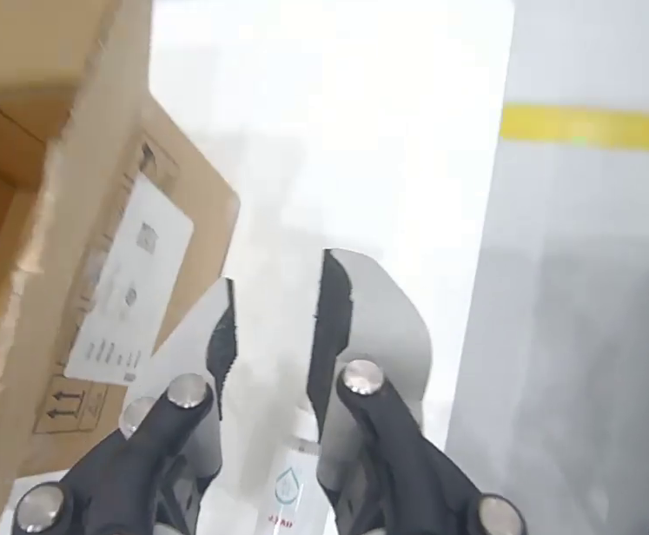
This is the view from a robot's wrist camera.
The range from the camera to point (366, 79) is 399 millimetres.
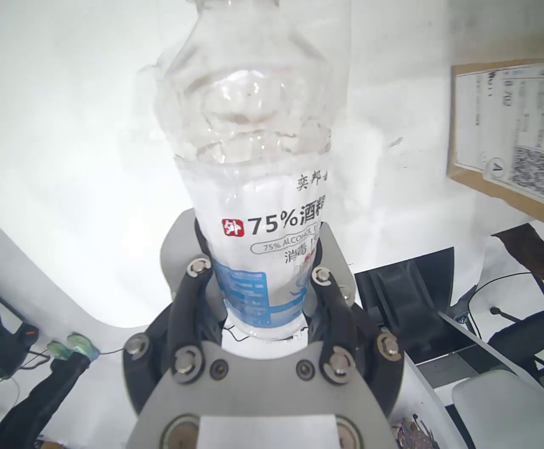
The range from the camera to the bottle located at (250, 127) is 63 millimetres.
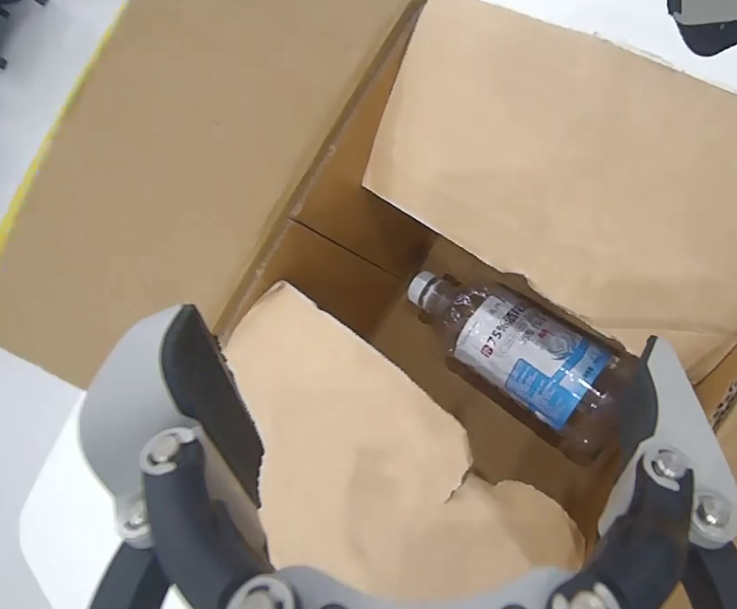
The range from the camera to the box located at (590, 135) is 198 millimetres.
